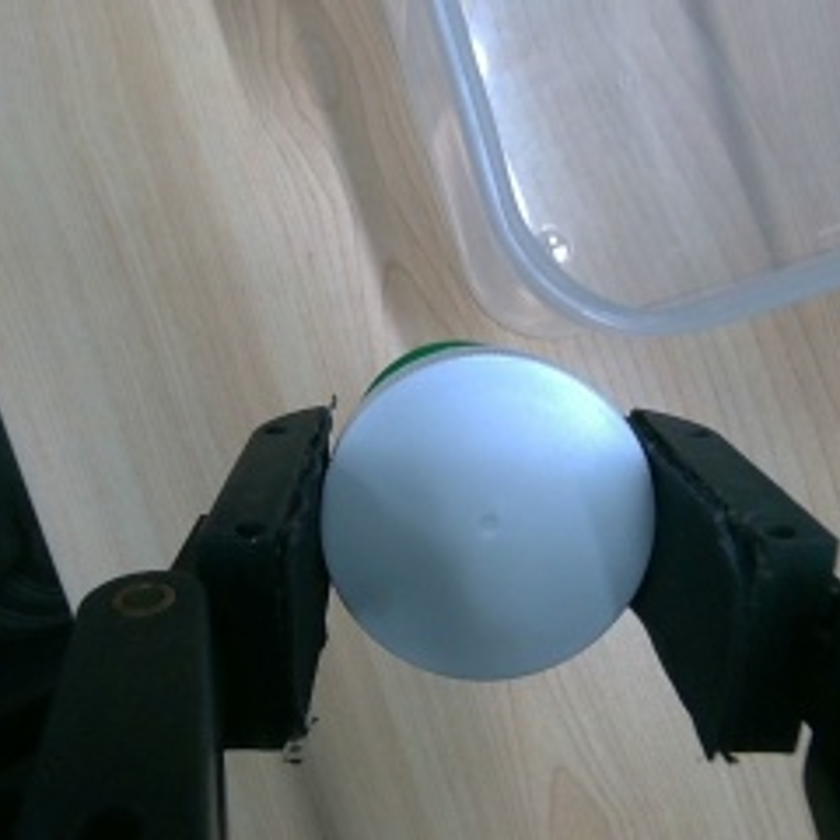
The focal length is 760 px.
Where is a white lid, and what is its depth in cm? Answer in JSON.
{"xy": [488, 509], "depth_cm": 8.7}
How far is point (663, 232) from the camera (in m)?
0.248
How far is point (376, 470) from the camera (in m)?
0.088
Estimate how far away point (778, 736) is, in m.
0.075
